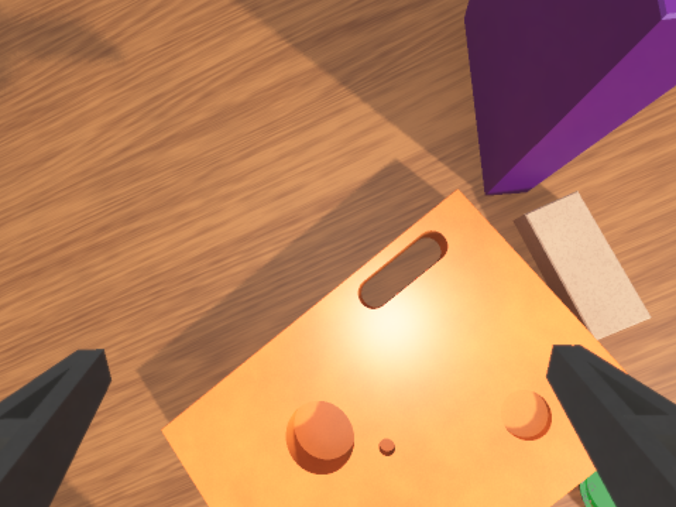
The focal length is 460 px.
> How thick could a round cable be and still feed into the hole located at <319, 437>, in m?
about 0.038 metres
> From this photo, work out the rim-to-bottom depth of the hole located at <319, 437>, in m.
about 0.023 metres
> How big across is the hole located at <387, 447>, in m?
about 0.009 metres
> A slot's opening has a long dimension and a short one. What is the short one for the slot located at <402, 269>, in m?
about 0.017 metres
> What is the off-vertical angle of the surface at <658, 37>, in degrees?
about 0°
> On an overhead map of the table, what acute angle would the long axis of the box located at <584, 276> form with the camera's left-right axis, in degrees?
about 66°
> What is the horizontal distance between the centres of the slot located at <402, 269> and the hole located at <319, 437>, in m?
about 0.101 metres
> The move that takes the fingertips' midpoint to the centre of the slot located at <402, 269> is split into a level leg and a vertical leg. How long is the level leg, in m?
about 0.031 metres
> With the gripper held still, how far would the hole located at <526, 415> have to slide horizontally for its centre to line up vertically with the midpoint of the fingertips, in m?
about 0.093 metres
